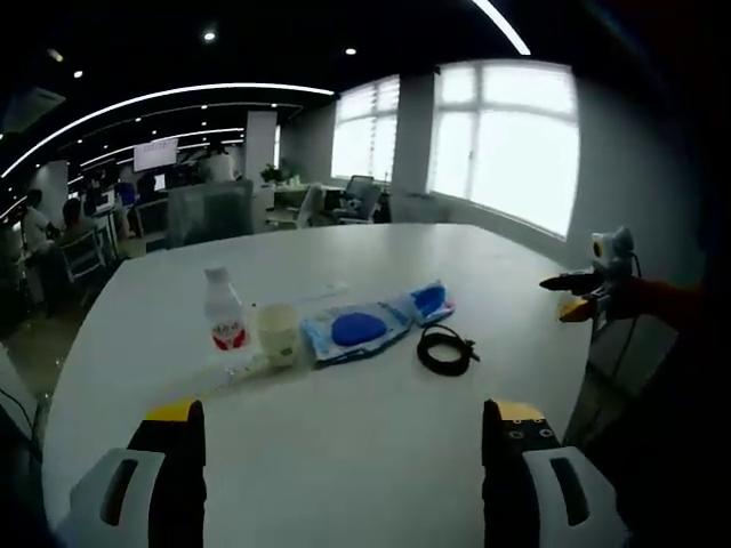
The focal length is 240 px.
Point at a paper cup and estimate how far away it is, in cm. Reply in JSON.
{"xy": [278, 333], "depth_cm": 32.2}
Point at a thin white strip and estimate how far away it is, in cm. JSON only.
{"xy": [320, 297], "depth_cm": 53.2}
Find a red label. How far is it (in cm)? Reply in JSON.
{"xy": [226, 330], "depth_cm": 28.5}
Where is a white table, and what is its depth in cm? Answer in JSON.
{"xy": [343, 434], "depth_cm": 26.4}
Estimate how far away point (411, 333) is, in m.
0.437
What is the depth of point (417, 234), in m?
0.986
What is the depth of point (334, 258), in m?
0.723
